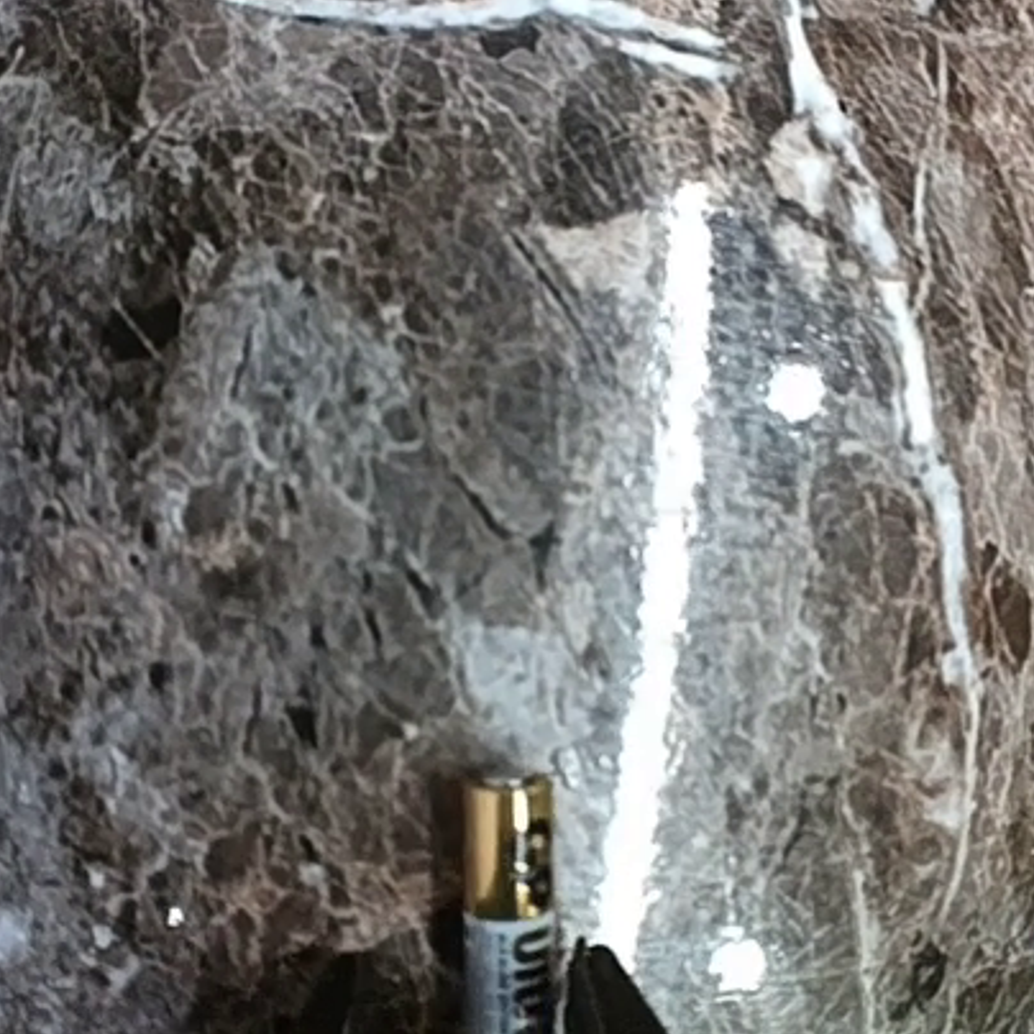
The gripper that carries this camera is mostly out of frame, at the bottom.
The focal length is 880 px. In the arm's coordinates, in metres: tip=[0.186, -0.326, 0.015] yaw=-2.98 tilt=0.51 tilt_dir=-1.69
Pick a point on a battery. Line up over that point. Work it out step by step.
Battery: at (508, 812)
Spot straight below the gripper: (475, 986)
Offset right in the image: about 0.003 m
Offset up in the image: about 0.022 m
Image right, in the arm's axes = (cos(yaw), sin(yaw)) = (cos(-2.98), sin(-2.98)) = (-0.987, -0.161)
Image up, in the arm's axes = (-sin(yaw), cos(yaw)) = (0.161, -0.987)
Move = offset right * image right + offset up * image up = 0.003 * (-0.987, -0.161) + 0.022 * (0.161, -0.987) = (0.001, -0.022) m
New position = tip + move = (0.186, -0.326) + (0.001, -0.022) = (0.187, -0.348) m
Length of the move = sqrt(0.001^2 + (-0.022)^2) = 0.022 m
Lined up before the move (within 0.02 m)? 0.022 >= 0.02, so no
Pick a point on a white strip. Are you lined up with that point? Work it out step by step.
White strip: at (689, 300)
Spot straight below the gripper: (475, 986)
Offset right in the image: about 0.030 m
Offset up in the image: about 0.082 m
Image right, in the arm's axes = (cos(yaw), sin(yaw)) = (cos(-2.98), sin(-2.98)) = (-0.987, -0.161)
Image up, in the arm's axes = (-sin(yaw), cos(yaw)) = (0.161, -0.987)
Move = offset right * image right + offset up * image up = 0.030 * (-0.987, -0.161) + 0.082 * (0.161, -0.987) = (-0.016, -0.086) m
New position = tip + move = (0.186, -0.326) + (-0.016, -0.086) = (0.170, -0.412) m
Length of the move = sqrt((-0.016)^2 + (-0.086)^2) = 0.087 m
Lined up (within 0.02 m)? 0.087 >= 0.02, so no
